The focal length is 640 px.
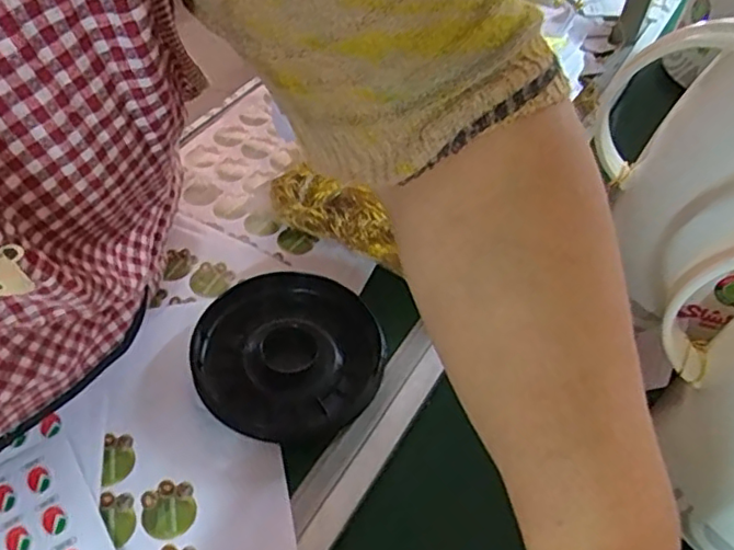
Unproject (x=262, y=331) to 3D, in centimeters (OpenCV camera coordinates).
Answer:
(-8.1, 4.4, 49.6)

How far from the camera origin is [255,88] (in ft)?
2.421

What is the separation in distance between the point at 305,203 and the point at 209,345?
15.1 cm

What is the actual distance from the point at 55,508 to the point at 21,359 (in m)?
0.127

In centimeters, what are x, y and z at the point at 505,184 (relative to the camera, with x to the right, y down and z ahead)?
(5.5, -3.6, 25.7)

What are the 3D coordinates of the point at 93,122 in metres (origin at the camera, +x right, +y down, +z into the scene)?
(-0.111, -0.062, 0.262)

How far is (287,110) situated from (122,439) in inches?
10.67

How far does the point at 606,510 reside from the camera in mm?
221

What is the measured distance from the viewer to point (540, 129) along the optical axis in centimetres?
26.1

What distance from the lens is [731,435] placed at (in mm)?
388

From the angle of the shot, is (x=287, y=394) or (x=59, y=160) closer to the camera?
(x=59, y=160)

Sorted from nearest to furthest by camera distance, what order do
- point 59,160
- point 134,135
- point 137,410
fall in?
point 59,160
point 134,135
point 137,410

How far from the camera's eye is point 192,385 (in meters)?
0.477

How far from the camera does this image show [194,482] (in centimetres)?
43.3

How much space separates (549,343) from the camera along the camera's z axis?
0.240 metres

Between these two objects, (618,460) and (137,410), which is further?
(137,410)

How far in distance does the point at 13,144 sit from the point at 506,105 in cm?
19.1

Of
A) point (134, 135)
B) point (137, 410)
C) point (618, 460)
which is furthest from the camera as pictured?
point (137, 410)

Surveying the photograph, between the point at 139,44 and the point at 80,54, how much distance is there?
22 millimetres

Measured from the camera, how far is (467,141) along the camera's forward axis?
0.264 m

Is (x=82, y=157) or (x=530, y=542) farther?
(x=82, y=157)

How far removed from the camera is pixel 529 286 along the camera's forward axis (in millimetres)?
249

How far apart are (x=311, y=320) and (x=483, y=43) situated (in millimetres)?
301
